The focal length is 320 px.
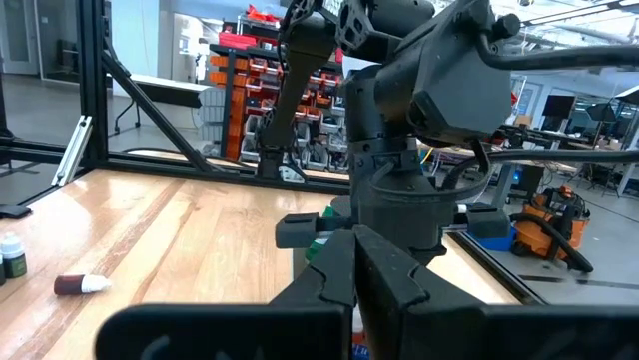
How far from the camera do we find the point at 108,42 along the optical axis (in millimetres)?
612

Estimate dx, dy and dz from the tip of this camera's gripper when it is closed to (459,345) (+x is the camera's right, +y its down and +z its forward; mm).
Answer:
(7, 2, -69)

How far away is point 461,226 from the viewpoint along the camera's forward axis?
25.2 cm

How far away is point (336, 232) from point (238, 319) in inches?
2.58

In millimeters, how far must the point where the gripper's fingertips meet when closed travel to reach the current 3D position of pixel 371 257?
29

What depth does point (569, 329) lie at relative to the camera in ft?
0.117

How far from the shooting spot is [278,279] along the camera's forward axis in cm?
41.6

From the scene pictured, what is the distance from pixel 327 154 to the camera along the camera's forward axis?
2.382 m

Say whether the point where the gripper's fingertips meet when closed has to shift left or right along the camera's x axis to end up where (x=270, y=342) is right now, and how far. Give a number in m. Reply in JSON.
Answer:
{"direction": "left", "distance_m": 0.016}

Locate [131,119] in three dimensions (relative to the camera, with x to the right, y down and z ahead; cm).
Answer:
(-244.0, -78.9, 413.0)

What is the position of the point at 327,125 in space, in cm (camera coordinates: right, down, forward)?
(5.1, -38.9, 227.9)

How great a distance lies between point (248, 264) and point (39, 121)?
12.944 feet

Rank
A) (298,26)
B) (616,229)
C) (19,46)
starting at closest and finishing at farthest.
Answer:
1. (298,26)
2. (616,229)
3. (19,46)

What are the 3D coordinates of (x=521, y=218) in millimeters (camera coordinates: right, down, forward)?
(1634, 306, 2605)

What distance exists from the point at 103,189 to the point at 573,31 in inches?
233.72

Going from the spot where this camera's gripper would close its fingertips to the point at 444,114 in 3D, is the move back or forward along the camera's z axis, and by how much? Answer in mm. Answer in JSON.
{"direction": "forward", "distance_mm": 67}

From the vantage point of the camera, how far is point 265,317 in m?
0.035

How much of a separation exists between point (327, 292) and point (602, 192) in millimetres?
6605

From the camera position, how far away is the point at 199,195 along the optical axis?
630mm

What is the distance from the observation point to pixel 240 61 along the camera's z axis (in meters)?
2.388

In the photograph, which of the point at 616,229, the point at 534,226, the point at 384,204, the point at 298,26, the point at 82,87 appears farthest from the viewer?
the point at 616,229

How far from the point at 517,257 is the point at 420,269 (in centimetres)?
297.3

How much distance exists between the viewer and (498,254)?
8.360 feet

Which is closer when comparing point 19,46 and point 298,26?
point 298,26

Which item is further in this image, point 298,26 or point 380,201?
point 298,26

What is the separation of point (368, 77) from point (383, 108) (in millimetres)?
42

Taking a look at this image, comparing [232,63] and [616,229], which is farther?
[616,229]
